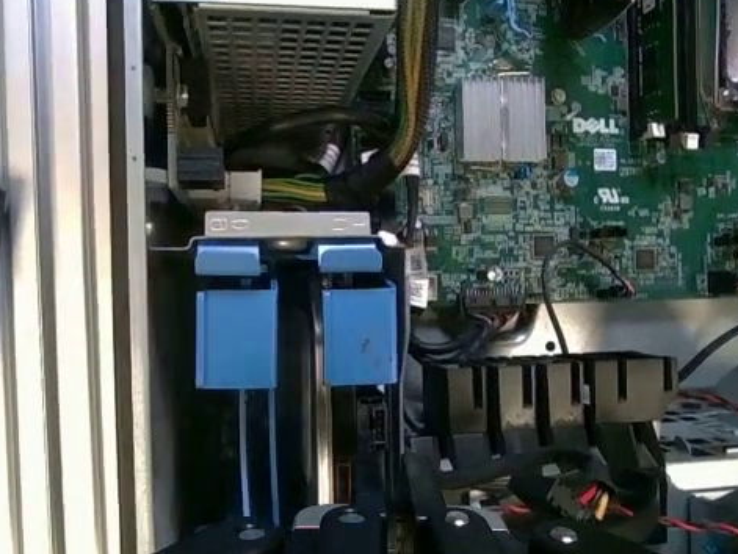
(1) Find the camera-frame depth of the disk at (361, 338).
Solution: Looks like 16.9 cm.
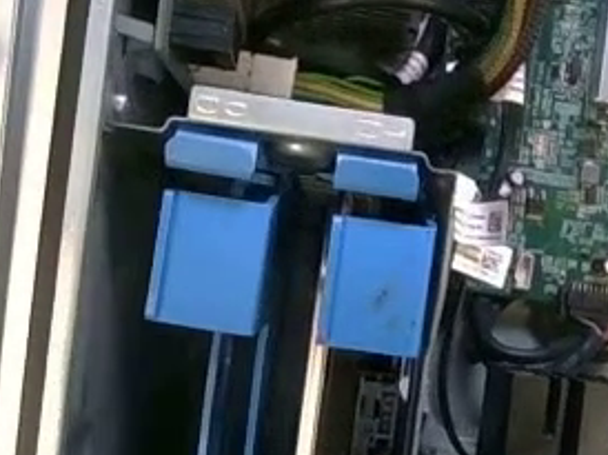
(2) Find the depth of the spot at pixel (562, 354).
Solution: Looks like 29.6 cm.
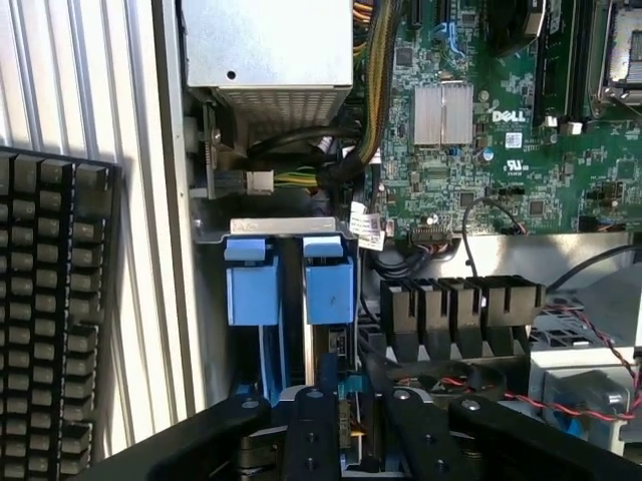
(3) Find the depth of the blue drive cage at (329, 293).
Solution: Looks like 17.4 cm.
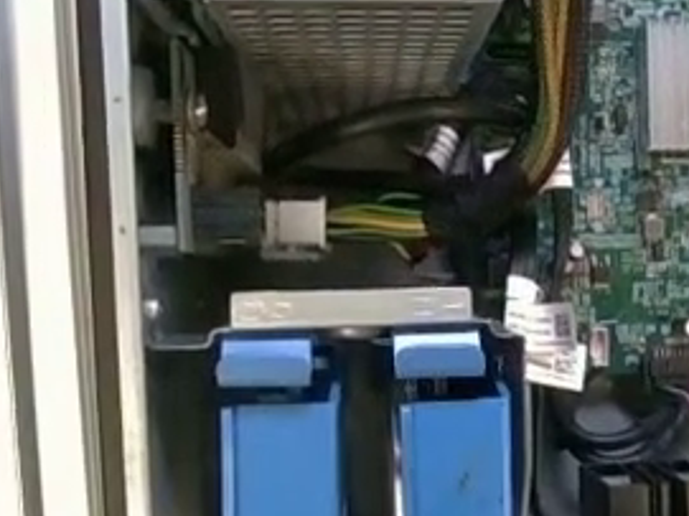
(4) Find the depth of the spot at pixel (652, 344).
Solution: Looks like 32.3 cm.
